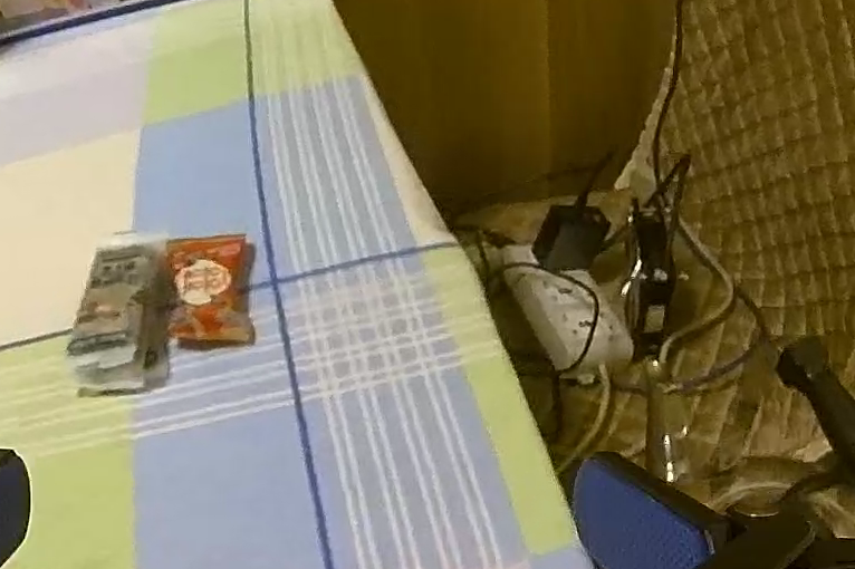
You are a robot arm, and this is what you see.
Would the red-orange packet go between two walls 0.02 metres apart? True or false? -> false
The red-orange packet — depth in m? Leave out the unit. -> 0.414
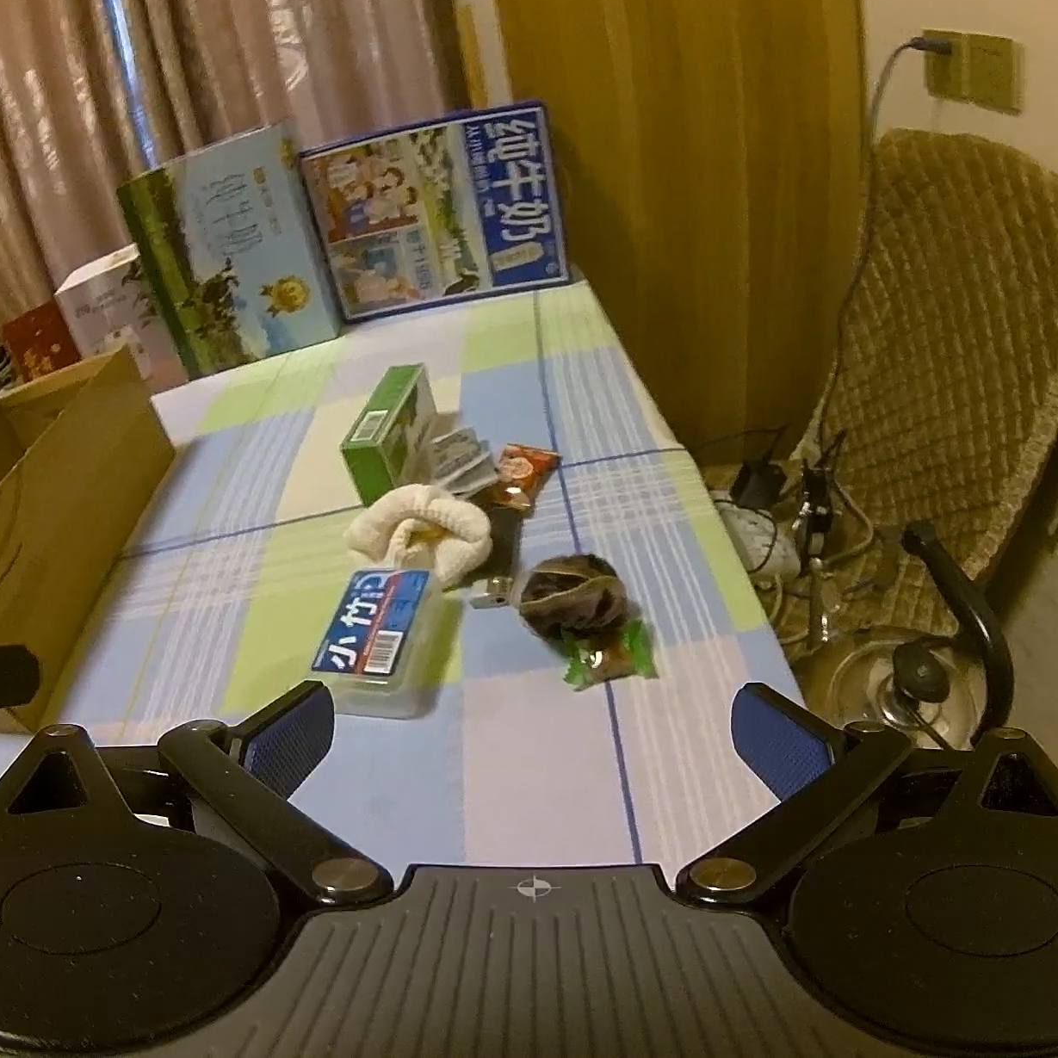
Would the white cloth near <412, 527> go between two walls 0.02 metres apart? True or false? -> false
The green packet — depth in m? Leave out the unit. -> 0.319
